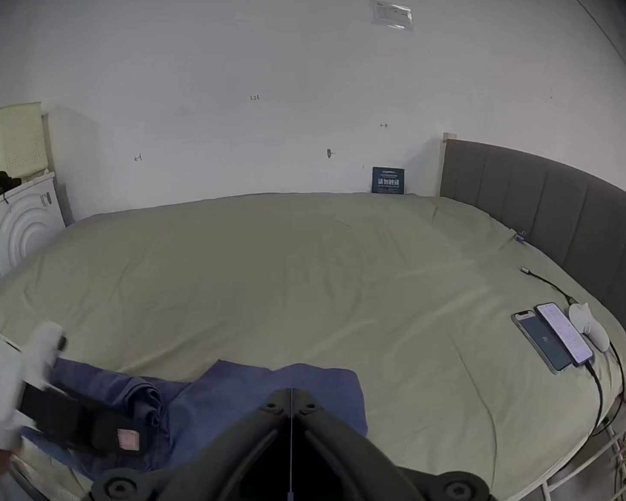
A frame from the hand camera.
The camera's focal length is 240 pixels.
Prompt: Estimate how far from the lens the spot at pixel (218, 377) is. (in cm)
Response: 23.3cm

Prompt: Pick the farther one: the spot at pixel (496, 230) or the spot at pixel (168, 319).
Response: the spot at pixel (496, 230)

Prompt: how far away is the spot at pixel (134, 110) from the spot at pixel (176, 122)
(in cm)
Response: 26.6cm

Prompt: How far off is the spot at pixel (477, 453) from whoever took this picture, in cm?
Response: 15.7cm

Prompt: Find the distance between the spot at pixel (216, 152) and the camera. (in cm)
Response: 106.6cm

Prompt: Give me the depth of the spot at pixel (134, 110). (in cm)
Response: 90.1cm

